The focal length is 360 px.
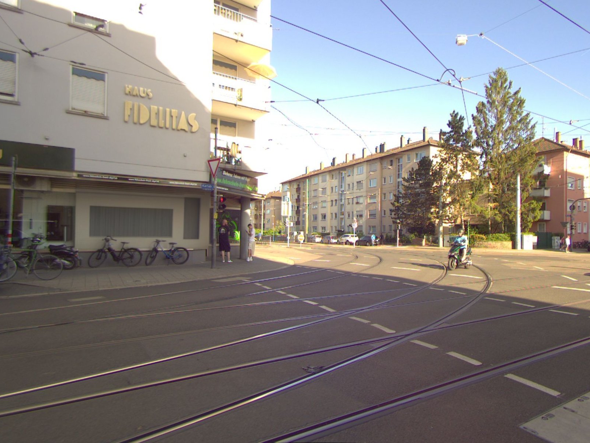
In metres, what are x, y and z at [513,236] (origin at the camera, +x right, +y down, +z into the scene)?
(24.55, 1.64, 39.35)

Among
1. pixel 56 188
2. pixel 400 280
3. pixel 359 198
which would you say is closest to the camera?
pixel 400 280

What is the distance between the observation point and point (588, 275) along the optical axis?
11.8 meters

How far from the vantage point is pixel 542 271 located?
12.6 metres

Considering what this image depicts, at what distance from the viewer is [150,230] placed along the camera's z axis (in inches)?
594

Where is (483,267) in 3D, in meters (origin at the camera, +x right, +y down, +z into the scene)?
(7.65, 1.76, 14.23)

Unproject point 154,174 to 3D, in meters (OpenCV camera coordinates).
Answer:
(-5.15, -1.66, 13.76)

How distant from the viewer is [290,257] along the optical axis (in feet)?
64.6

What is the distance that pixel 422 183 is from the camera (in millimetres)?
50009

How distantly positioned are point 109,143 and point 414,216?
4240cm

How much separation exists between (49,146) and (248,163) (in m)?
7.15

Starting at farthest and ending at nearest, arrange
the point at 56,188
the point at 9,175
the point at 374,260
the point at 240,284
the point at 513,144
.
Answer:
the point at 513,144 > the point at 374,260 > the point at 56,188 > the point at 9,175 > the point at 240,284

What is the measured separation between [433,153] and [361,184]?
77.2 ft

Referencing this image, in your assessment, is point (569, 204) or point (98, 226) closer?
point (98, 226)

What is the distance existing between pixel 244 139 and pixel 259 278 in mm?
9909

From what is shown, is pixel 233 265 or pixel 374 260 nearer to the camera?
pixel 233 265

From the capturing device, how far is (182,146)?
14168 millimetres

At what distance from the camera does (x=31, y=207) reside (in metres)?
13.5

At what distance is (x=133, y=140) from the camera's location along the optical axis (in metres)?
13.4

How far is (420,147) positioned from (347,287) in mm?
51562

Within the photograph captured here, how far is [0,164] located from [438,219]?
42.8 m

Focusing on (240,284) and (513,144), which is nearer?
(240,284)

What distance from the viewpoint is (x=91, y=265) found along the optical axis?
13.1 metres
